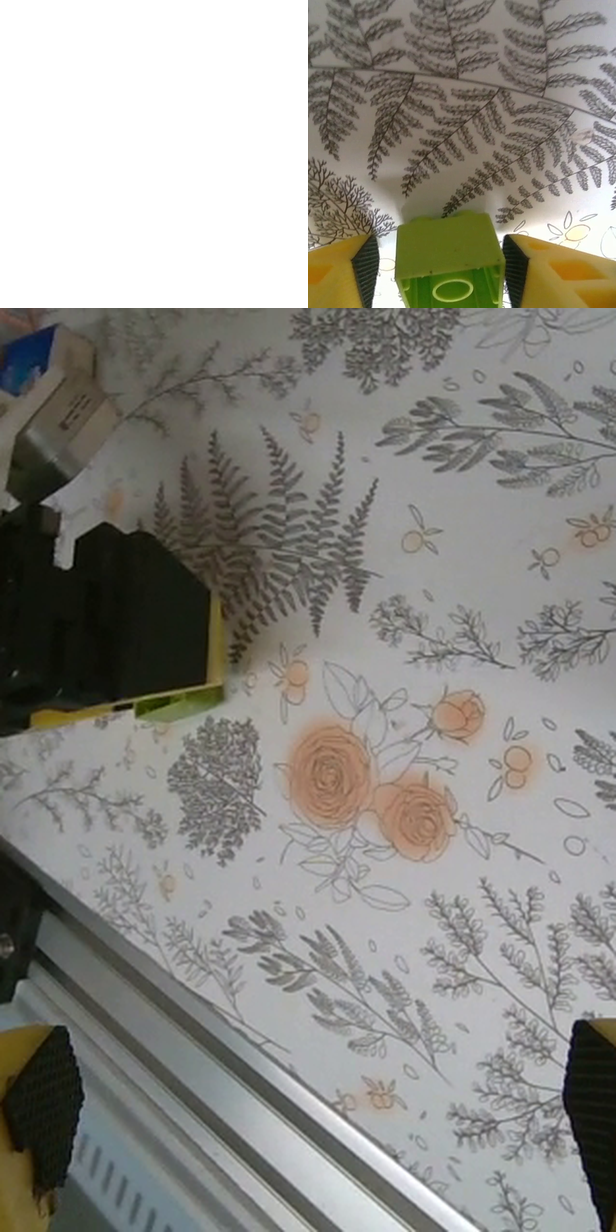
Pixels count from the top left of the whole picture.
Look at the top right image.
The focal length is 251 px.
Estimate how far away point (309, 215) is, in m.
0.086
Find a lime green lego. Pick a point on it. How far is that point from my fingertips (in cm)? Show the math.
Where the fingertips would meet: pixel (439, 246), depth ≈ 9.4 cm
Lime green lego: pixel (446, 246), depth ≈ 7.3 cm
Forward = object depth − fingertip depth = 7.3 − 9.4 = -2.1 cm
Right of the fingertips ≈ 0.1 cm
Down from the fingertips ≈ -0.7 cm
Distance = √(forward² + right² + down²) = √((-2.1)² + 0.1² + (-0.7)²) = 2.2 cm
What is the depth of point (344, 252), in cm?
7.6
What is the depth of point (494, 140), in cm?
7.6
